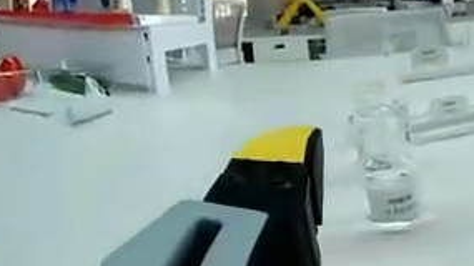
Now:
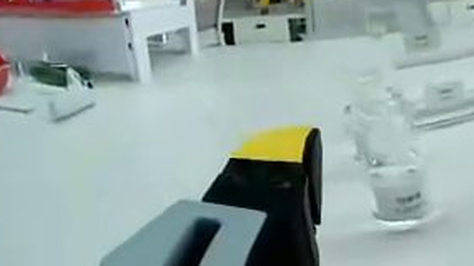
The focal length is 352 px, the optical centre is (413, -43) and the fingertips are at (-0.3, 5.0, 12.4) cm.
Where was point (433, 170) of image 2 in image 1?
[428, 176]
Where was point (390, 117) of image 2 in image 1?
[383, 119]
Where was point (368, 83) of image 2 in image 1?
[369, 92]
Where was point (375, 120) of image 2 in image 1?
[368, 122]
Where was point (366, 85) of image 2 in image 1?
[368, 94]
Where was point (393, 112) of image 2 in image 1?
[386, 114]
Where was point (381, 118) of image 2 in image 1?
[375, 120]
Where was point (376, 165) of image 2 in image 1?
[371, 168]
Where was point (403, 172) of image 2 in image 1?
[396, 175]
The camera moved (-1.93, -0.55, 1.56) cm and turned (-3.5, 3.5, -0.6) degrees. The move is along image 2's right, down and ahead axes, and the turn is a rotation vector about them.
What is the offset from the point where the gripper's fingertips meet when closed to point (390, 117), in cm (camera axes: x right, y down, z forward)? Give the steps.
Match in image 1: (383, 119)
Lens distortion: large, but it mostly cancels out here
With the camera's turn undone = (383, 119) rotated by (3.5, -3.5, 0.6) degrees = (361, 94)
Parallax in x = 361 - 390 = -29 px
Pixels from centre = 361 - 413 = -52 px
Depth = (focal length * move right - pixels from centre * move ahead) / parallax = (352 * (-1.93) - (-52) * 1.56) / (-29) = (-679.36 - (-81.12)) / (-29) = -598.24 / (-29) = 20.6 cm
Right of the camera ~ -1.5 cm
Down from the camera ~ 10.1 cm
From the fingertips = (right, down, depth) - fingertips = (-1.5, 10.1, 20.6) - (-0.3, 5.0, 12.4) = (-1.2, 5.1, 8.2) cm
Would closing now pinch that exact spot? no
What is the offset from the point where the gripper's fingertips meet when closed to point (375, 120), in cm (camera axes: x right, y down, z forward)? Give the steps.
Match in image 1: (368, 122)
Lens distortion: large, but it mostly cancels out here
With the camera's turn undone = (368, 122) rotated by (3.5, -3.5, 0.6) degrees = (346, 97)
Parallax in x = 346 - 375 = -29 px
Pixels from centre = 346 - 413 = -67 px
Depth = (focal length * move right - pixels from centre * move ahead) / parallax = (352 * (-1.93) - (-67) * 1.56) / (-29) = (-679.36 - (-104.52)) / (-29) = -574.84 / (-29) = 19.8 cm
Right of the camera ~ -2.4 cm
Down from the camera ~ 9.9 cm
From the fingertips = (right, down, depth) - fingertips = (-2.4, 9.9, 19.8) - (-0.3, 5.0, 12.4) = (-2.1, 4.9, 7.4) cm
Would closing now pinch that exact spot? no
